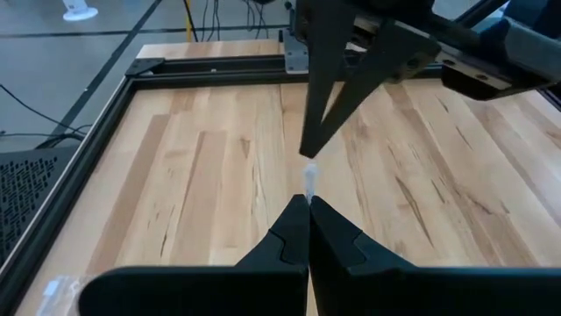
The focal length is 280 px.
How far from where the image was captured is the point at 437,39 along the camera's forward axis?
144 mm

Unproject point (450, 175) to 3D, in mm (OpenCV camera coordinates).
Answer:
(221, 20, 373)

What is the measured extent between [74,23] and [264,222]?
3183 millimetres

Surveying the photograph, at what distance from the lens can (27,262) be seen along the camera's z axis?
11.59 inches

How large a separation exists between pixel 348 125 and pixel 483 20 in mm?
284

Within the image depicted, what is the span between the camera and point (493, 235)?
1.036 ft

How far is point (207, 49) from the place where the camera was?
23.69 inches

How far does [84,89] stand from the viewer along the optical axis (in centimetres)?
183.3

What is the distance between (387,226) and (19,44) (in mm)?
3144

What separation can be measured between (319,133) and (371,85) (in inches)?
1.39

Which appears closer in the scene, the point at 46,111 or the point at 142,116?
the point at 142,116

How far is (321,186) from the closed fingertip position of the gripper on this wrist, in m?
0.261

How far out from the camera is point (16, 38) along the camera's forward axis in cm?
235.2

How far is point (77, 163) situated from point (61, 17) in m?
3.167

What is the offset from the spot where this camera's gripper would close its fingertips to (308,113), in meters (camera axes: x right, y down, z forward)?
(0.003, -0.043, 0.038)

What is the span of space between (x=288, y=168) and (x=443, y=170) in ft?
0.682

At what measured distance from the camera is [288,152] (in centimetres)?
41.0

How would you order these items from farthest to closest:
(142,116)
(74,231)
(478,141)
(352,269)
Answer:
(142,116), (478,141), (74,231), (352,269)

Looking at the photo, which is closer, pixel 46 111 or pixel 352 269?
pixel 352 269

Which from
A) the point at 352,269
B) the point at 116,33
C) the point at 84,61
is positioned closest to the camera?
the point at 352,269

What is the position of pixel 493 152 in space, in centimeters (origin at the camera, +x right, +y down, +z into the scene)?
(30.0, -1.2, 40.1)

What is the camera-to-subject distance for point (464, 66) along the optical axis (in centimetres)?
14.9

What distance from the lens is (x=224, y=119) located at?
1.515 ft

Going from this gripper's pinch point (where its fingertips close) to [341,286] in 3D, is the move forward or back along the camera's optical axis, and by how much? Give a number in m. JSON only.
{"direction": "back", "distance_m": 0.046}

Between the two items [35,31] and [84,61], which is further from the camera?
[35,31]

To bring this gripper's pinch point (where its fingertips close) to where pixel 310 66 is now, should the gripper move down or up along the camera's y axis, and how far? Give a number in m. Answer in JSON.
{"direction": "up", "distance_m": 0.067}

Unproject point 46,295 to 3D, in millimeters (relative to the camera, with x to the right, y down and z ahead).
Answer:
(-237, 135, 283)
